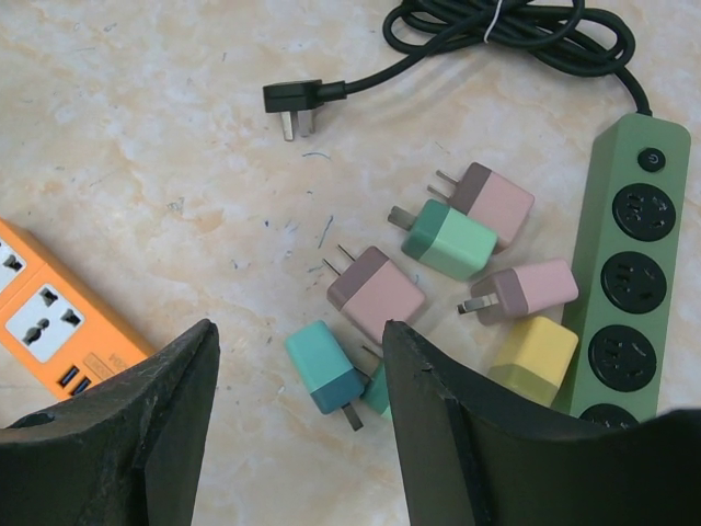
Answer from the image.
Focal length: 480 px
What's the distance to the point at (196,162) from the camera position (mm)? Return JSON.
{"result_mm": 317}
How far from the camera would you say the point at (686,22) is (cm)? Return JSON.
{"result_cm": 36.6}
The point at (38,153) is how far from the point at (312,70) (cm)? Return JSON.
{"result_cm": 20.0}
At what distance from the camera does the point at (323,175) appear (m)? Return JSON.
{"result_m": 0.320}
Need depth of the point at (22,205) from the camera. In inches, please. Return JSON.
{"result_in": 11.9}
